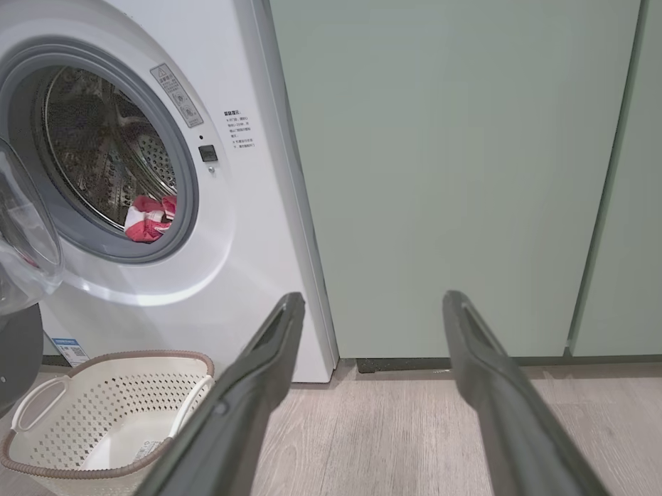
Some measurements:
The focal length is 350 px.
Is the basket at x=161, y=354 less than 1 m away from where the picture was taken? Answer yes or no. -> Yes.
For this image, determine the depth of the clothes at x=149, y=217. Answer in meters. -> Depth: 0.725 m.
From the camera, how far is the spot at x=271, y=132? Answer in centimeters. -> Roughly 49.7 cm from the viewpoint.
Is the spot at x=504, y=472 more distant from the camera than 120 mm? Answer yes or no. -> No.
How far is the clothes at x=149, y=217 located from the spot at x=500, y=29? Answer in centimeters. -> Best guess: 66.7 cm.
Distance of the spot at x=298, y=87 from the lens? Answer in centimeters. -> The depth is 47.0 cm.
